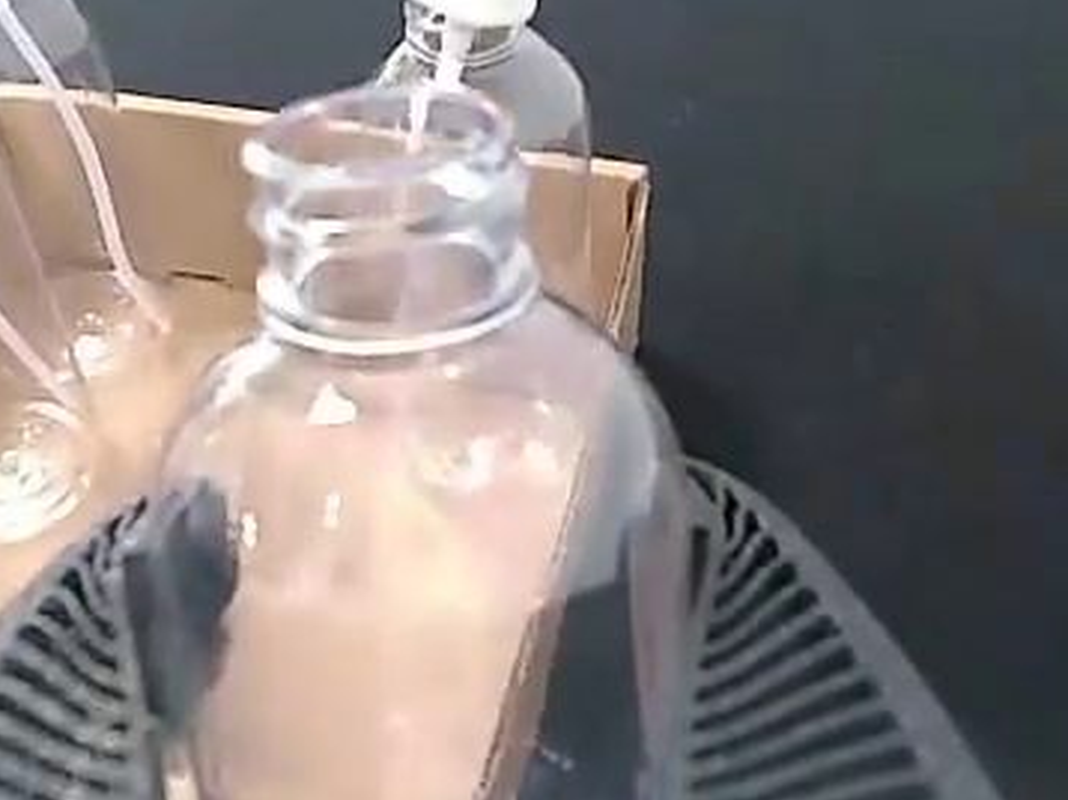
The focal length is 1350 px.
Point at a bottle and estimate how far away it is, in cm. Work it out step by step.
Position in the image: (443, 467)
Opposite edges: (219, 541), (687, 541)
Size in the image = 687 − 219 = 468 px
Physical size ≈ 3.8 cm
Depth = focal length × physical size / size in the image = 1350 × 3.8 / 468 = 11.0 cm
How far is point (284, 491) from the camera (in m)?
0.107
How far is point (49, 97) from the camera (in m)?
0.259
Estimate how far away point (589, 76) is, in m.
0.376
